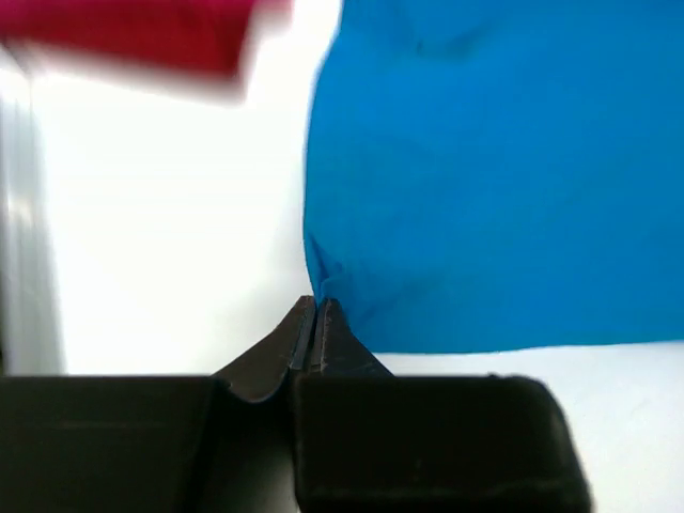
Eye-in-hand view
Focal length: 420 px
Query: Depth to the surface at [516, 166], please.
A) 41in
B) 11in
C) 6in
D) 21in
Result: B)
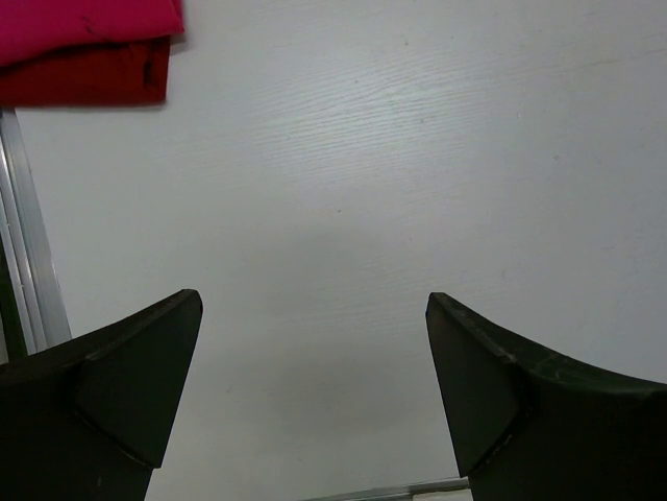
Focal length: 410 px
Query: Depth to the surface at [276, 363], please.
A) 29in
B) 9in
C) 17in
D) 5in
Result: C)
